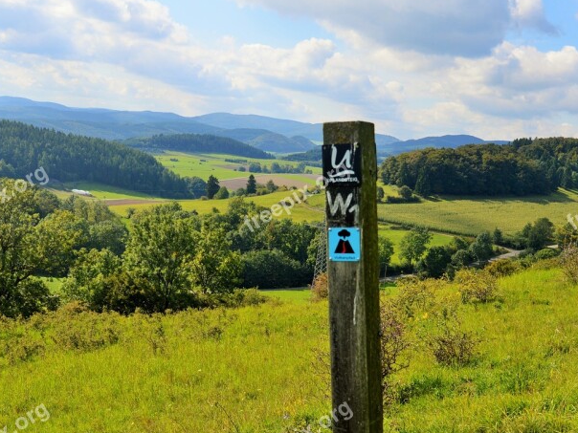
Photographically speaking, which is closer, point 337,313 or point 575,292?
point 337,313

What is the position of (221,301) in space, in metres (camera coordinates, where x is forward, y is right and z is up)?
(28.98, -4.29, -5.50)

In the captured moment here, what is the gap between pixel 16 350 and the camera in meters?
14.5

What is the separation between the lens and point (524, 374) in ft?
23.0

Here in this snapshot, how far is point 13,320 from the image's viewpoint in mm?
19320

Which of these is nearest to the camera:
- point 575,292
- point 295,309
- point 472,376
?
point 472,376

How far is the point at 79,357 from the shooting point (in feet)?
44.9

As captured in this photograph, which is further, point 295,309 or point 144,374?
point 295,309

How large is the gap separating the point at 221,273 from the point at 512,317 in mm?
24484

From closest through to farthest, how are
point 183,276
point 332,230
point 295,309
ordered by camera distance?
point 332,230 < point 295,309 < point 183,276

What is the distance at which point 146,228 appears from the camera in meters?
31.0

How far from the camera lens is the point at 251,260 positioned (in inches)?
3053

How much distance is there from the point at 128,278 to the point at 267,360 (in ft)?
54.8

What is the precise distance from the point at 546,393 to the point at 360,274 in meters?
4.53

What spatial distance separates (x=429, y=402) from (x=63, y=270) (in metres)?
26.6

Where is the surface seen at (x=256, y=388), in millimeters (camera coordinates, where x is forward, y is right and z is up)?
(9774, -692, -3786)

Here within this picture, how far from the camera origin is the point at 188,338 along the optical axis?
49.6 feet

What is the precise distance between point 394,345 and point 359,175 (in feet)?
17.6

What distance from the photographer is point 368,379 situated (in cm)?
289

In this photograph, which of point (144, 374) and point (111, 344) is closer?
point (144, 374)

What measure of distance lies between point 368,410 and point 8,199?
28275 mm

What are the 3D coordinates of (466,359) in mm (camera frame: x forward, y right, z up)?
(8434, 3483, -2817)

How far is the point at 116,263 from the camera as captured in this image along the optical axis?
1298 inches
